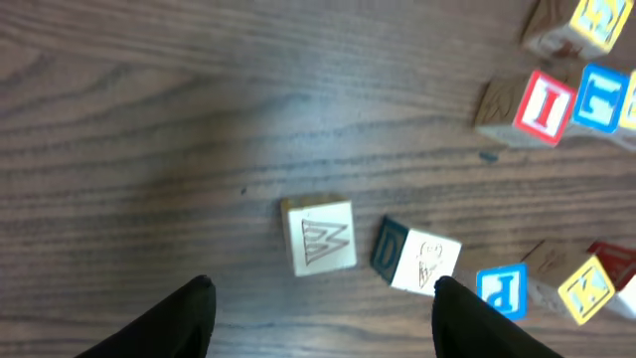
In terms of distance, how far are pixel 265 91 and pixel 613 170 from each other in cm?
22.9

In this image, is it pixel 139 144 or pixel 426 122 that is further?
pixel 426 122

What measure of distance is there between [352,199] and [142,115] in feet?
0.37

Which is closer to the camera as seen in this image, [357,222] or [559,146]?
[357,222]

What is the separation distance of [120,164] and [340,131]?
0.11 metres

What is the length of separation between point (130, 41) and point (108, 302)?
0.413 feet

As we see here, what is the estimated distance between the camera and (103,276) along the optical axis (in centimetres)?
15.5

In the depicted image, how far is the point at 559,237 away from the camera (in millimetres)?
207

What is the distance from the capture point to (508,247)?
0.656 feet

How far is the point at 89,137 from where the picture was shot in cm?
14.8

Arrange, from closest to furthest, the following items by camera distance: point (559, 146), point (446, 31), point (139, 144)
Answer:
point (139, 144) < point (446, 31) < point (559, 146)

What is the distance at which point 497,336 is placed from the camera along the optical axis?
62mm

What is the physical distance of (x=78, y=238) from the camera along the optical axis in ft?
0.50

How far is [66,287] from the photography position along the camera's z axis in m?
0.15

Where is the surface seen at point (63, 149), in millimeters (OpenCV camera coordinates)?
(-118, -14, 147)

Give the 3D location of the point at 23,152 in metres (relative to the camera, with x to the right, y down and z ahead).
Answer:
(-0.133, -0.012, 0.144)

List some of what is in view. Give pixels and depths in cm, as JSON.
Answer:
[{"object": "white picture block", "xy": [427, 261], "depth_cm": 15.6}]

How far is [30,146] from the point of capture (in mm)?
144
